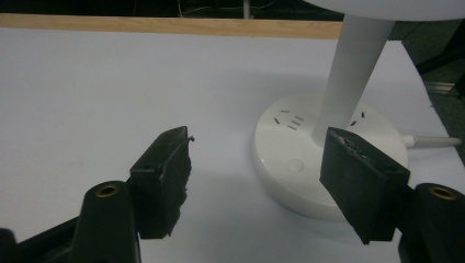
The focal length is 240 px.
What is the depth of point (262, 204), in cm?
19.0
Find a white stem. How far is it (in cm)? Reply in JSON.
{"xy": [365, 32], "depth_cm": 11.8}
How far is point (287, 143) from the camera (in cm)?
18.9
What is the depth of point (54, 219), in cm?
19.1
